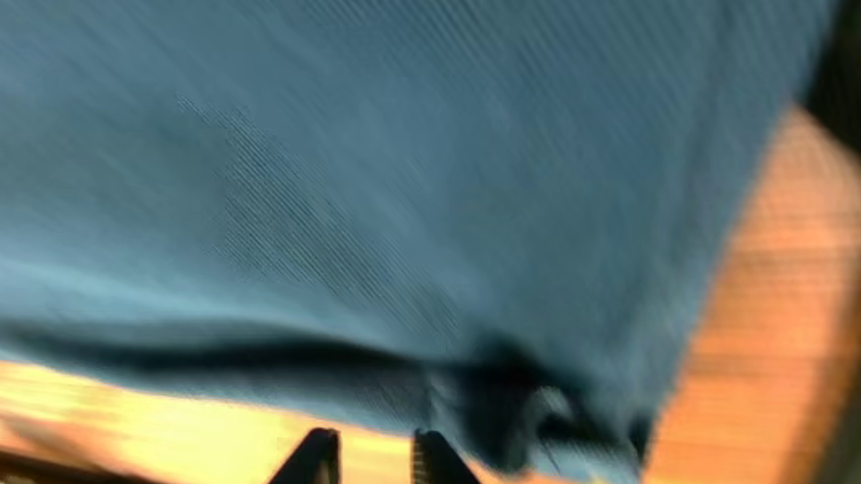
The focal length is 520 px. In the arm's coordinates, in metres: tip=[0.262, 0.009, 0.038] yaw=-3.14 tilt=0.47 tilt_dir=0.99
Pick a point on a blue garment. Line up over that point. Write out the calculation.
Blue garment: pixel (345, 198)
Spot straight below the gripper: (421, 297)
Gap right in the image: about -0.018 m
Gap up in the image: about 0.024 m
Image right, in the arm's axes = (cos(yaw), sin(yaw)) = (cos(-3.14), sin(-3.14)) = (-1.000, -0.002)
Image up, in the arm's axes = (-sin(yaw), cos(yaw)) = (0.002, -1.000)
Move = gap right * image right + gap up * image up = -0.018 * (-1.000, -0.002) + 0.024 * (0.002, -1.000) = (0.018, -0.024) m
Target = tip + move = (0.262, 0.009) + (0.018, -0.024) = (0.280, -0.015) m
Length of the move = sqrt(0.018^2 + (-0.024)^2) = 0.030 m
Already lined up (within 0.02 m)? 0.030 >= 0.02, so no
